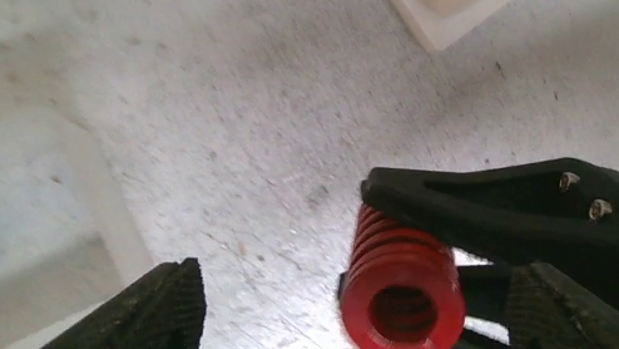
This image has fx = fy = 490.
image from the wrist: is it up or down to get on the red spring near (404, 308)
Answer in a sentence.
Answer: For the jaws to point directly at the red spring near (404, 308), the camera frame direction is down.
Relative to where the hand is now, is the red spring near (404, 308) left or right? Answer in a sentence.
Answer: To center on the red spring near (404, 308), the arm must translate right.
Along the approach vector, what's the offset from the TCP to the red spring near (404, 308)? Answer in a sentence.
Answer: Measured along the approach axis, the fingertips are short of the red spring near (404, 308) by 2.0 centimeters.
